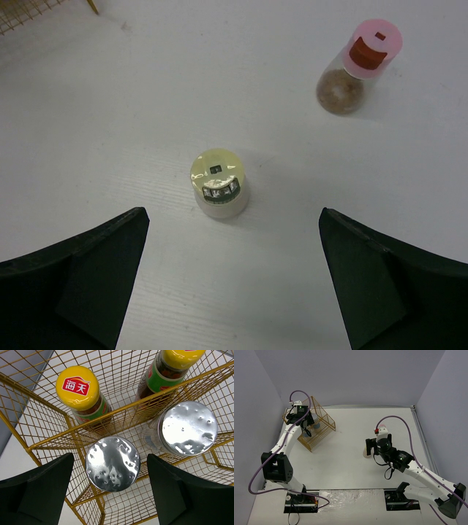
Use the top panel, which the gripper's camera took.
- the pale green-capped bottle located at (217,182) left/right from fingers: left by 1.2 cm
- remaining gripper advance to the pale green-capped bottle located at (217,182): 7.1 cm
